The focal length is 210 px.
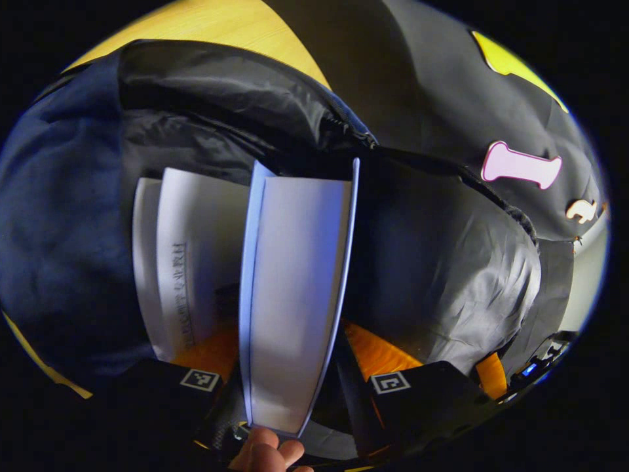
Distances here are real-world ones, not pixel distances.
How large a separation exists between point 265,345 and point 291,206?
64 millimetres

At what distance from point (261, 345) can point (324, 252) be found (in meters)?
0.051

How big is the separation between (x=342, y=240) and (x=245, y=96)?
0.118 m

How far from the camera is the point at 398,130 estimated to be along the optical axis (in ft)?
1.365

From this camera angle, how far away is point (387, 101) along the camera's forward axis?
0.335 meters

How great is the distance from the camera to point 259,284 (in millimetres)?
73

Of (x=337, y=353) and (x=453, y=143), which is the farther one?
(x=453, y=143)

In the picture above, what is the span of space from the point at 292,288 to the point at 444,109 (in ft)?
1.535

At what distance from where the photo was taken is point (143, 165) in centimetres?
9.0

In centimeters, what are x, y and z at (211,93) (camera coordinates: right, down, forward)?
(-6.0, -9.7, 8.4)

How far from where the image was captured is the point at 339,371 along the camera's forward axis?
0.219 feet

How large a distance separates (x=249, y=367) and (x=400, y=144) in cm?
57.4

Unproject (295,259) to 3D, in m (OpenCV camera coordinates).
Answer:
(-0.007, 0.009, 0.071)

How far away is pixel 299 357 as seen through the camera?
0.233 ft

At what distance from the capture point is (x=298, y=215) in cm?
7.1

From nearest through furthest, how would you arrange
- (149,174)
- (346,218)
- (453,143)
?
(346,218)
(149,174)
(453,143)

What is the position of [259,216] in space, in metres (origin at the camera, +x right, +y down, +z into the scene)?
(-0.020, -0.008, 0.073)

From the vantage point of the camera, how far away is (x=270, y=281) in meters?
0.073

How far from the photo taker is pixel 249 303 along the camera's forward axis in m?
0.073

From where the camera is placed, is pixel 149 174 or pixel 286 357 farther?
pixel 149 174

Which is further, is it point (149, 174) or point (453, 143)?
point (453, 143)

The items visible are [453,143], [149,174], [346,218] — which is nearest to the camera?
[346,218]
